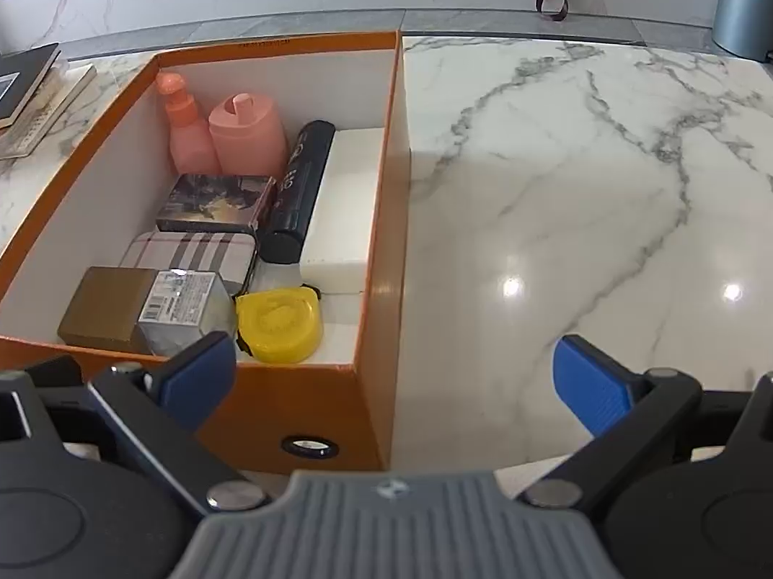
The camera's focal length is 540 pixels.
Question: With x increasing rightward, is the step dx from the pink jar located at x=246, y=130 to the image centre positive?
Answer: yes

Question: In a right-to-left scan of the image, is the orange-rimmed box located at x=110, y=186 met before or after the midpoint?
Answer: after

